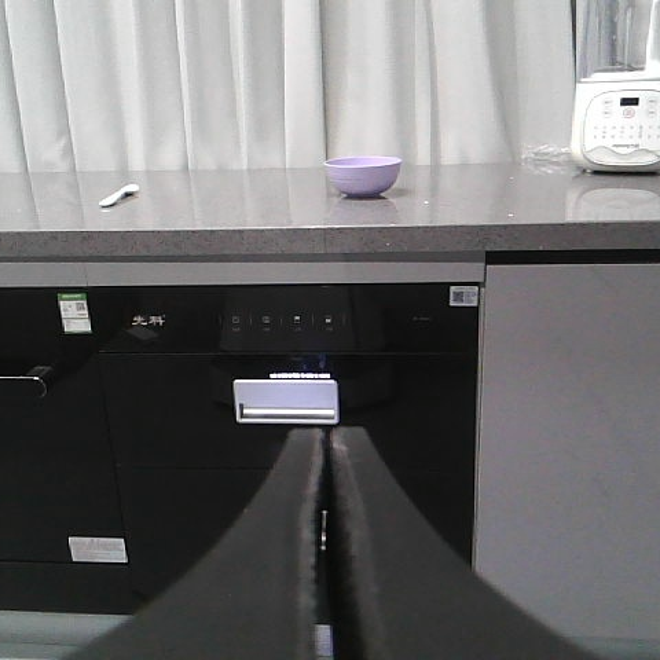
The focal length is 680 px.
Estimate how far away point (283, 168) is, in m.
1.545
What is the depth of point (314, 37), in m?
1.448
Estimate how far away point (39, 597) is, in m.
1.239
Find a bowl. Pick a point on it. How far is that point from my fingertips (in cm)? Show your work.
Where the fingertips would meet: at (327, 478), depth ≈ 12.0 cm
Bowl: at (359, 175), depth ≈ 109.7 cm
Ahead = object depth - fingertip depth = 109.7 - 12.0 = 97.7 cm
Right of the fingertips ≈ 5.2 cm
Down from the fingertips ≈ -24.6 cm
Total distance = sqrt(ahead^2 + right^2 + down^2) = sqrt(97.7^2 + 5.2^2 + (-24.6)^2) = 100.9 cm
